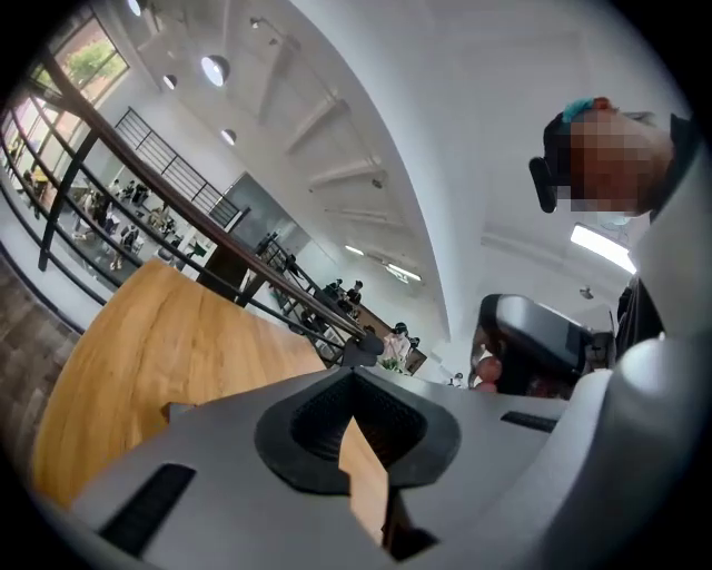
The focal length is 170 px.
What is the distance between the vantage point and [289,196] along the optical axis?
18.922 ft

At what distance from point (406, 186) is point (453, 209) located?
87.9 centimetres

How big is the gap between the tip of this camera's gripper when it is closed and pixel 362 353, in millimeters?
1503

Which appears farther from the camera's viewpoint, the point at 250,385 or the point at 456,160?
the point at 456,160

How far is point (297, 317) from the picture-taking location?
2854 millimetres

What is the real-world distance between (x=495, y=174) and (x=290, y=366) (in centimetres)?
299.7

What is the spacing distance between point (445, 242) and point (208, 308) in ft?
7.089

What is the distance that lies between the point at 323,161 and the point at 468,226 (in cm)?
413.3

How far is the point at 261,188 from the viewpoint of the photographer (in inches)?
207.24

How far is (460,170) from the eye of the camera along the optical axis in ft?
4.938

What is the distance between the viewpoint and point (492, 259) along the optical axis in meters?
2.673

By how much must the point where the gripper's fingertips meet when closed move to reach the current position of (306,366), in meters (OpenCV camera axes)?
(-0.255, 0.369, 0.690)

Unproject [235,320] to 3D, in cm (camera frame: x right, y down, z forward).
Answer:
(-52.7, 15.5, 64.5)

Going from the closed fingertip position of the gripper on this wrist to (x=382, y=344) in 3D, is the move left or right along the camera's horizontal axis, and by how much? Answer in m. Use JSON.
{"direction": "right", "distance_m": 0.270}

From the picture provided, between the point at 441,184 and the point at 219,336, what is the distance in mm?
1989

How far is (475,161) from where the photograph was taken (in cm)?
158.8

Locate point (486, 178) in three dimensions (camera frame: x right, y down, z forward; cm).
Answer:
(183.4, -147.9, 173.4)

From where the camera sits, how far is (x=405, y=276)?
16.326 feet

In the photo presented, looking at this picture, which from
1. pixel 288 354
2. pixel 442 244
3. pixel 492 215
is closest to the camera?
pixel 288 354

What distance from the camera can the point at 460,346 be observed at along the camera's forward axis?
13.258 ft

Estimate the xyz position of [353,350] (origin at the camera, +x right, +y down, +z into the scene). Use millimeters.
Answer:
(-10, 589, 1460)

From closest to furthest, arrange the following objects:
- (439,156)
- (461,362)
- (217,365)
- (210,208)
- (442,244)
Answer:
1. (217,365)
2. (439,156)
3. (442,244)
4. (461,362)
5. (210,208)

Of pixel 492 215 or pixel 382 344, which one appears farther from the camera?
pixel 492 215

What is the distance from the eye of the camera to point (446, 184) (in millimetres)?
1455

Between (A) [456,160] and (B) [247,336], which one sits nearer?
(B) [247,336]

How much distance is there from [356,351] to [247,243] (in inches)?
249.60

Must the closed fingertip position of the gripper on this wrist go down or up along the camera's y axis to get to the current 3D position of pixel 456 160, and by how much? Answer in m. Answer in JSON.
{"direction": "up", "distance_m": 1.411}
